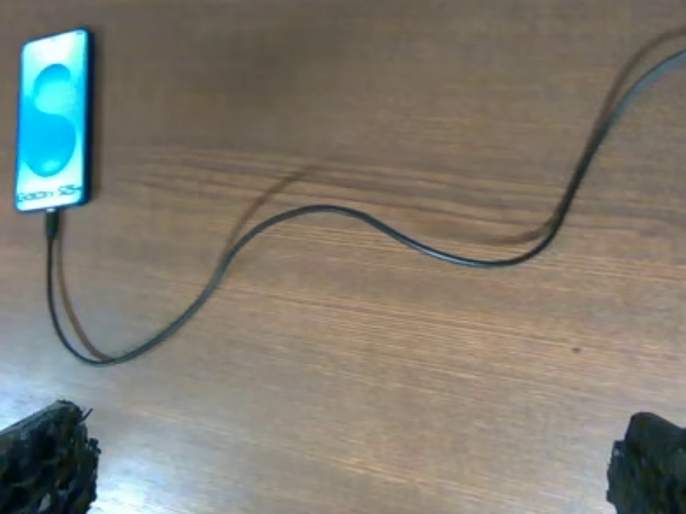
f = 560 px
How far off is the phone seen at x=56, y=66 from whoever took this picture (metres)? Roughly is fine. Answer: Around 0.49 metres.
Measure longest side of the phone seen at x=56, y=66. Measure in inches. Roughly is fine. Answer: Around 6 inches.
